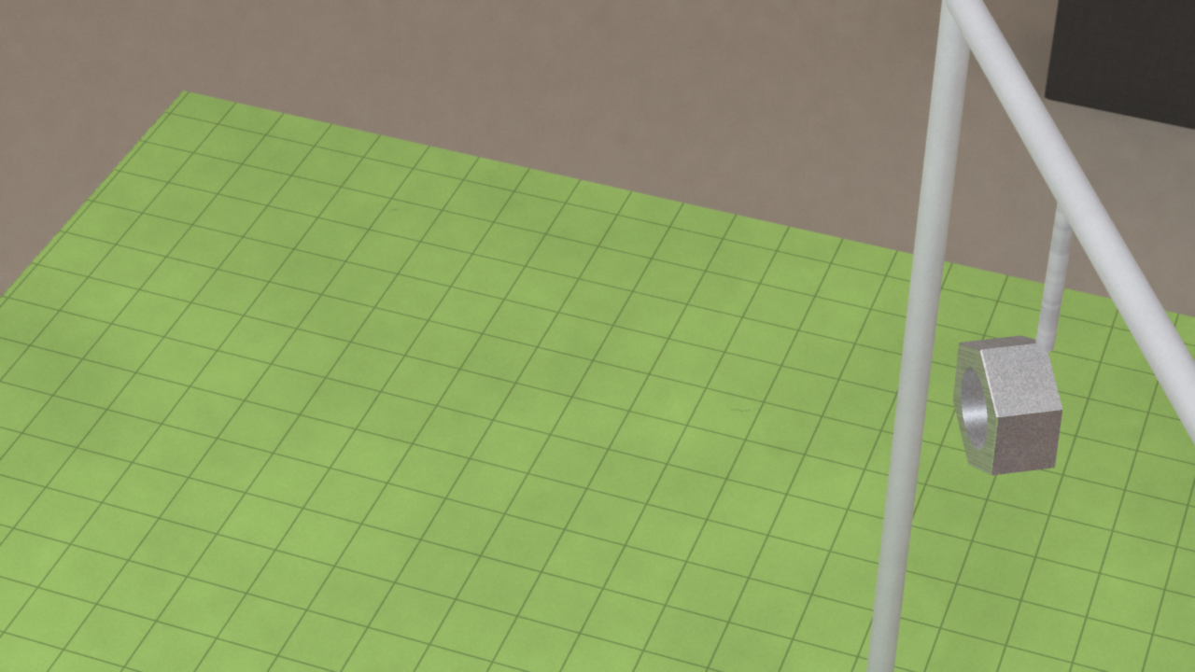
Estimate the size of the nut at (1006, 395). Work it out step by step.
Physical size ≈ 2.7 cm
Edges: (999, 338), (1016, 471)
Apparent size = √((1016 − 999)² + (471 − 338)²) = 134 px
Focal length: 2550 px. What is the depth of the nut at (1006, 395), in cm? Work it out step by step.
Depth = focal length × physical size / apparent size = 2550 × 2.7 / 134 = 51.4 cm
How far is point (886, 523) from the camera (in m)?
0.637
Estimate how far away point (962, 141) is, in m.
2.353
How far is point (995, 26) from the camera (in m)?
0.527
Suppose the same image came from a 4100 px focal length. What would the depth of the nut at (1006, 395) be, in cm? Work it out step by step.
Depth = focal length × physical size / apparent size = 4100 × 2.7 / 134 = 82.6 cm
